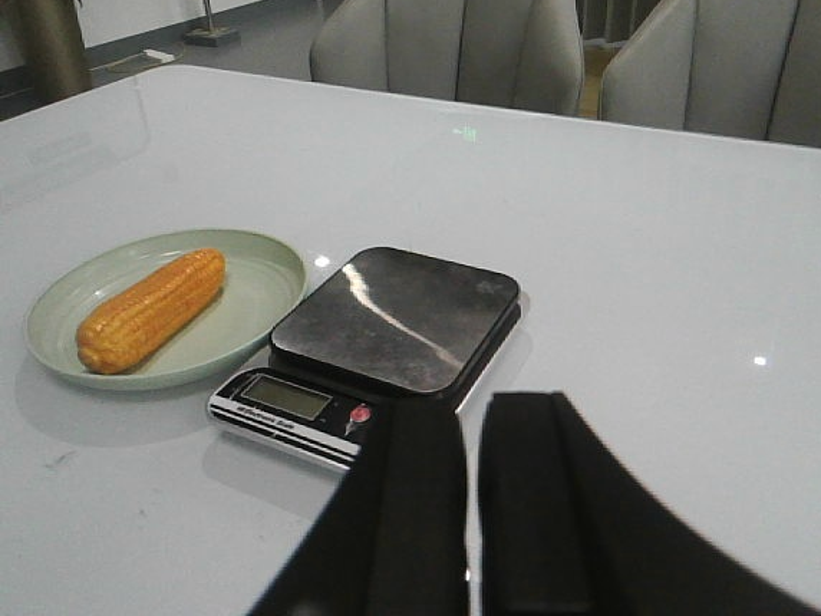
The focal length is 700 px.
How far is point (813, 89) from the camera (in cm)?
105.3
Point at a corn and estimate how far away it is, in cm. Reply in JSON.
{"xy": [129, 328], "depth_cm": 47.8}
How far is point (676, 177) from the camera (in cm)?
76.4
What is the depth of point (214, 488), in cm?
41.0
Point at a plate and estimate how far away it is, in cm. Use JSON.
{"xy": [266, 274], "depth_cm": 58.6}
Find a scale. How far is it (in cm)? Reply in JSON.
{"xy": [399, 325], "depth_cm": 47.5}
